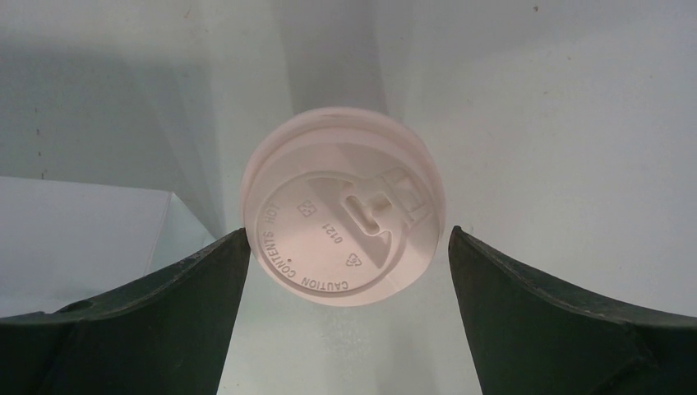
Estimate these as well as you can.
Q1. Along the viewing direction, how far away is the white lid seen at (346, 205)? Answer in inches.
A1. Roughly 5.5 in.

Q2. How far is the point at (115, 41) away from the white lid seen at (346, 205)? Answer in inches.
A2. It's about 7.3 in.

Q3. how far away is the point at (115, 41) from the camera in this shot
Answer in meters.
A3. I'd say 0.212 m.

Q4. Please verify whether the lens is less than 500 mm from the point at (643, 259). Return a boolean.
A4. true

